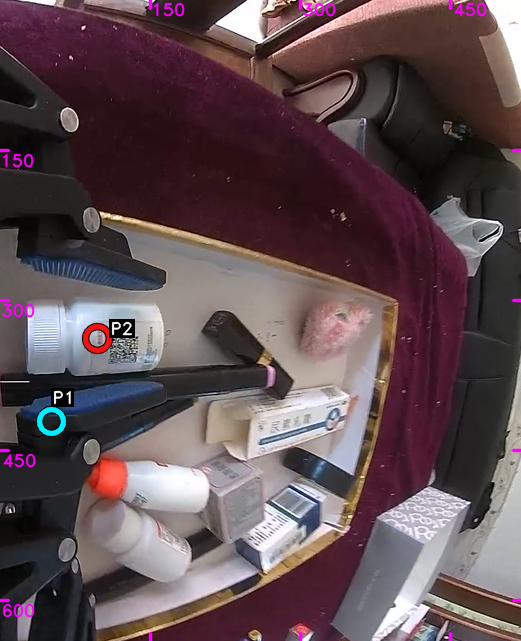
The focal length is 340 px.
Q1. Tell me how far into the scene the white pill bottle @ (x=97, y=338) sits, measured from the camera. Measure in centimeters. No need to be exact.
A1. About 11 centimeters

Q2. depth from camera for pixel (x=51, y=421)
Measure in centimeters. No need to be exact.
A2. About 7 centimeters

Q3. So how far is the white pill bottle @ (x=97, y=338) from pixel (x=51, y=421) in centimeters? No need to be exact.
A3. About 5 centimeters

